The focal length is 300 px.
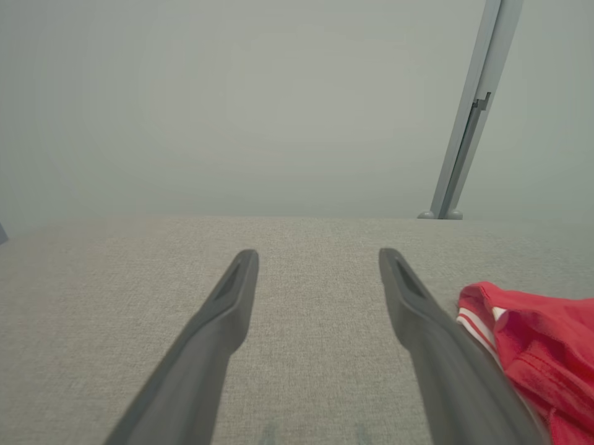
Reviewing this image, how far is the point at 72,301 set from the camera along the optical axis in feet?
0.817

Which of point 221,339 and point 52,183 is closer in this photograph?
point 221,339

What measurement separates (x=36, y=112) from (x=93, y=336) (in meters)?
0.548

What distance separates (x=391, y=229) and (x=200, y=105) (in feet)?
1.397

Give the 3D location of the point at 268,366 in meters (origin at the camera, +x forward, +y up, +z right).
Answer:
(0.192, -0.093, -0.018)

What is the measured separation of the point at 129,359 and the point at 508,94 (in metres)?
0.746

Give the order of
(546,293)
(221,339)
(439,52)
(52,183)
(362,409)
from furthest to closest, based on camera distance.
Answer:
1. (52,183)
2. (439,52)
3. (546,293)
4. (362,409)
5. (221,339)

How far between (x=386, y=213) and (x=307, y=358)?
544mm

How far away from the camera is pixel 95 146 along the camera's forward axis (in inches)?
23.56

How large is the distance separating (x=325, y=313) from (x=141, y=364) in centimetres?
12.8

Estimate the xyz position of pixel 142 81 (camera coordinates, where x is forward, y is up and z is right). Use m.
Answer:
(0.552, 0.246, -0.267)

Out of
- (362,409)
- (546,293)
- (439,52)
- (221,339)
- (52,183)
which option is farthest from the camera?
(52,183)

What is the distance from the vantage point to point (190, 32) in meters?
0.521

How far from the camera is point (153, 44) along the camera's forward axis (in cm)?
52.6

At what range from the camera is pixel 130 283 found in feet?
0.871

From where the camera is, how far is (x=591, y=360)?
0.139 m

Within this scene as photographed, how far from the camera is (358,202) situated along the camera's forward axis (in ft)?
2.210

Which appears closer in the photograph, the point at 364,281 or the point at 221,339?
the point at 221,339

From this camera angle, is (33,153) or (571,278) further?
(33,153)

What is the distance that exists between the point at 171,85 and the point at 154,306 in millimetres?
454

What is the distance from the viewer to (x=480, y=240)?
1.090 feet

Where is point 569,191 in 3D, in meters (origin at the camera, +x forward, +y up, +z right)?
(0.671, 0.077, 0.667)

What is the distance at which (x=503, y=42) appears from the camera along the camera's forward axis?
54.0 centimetres
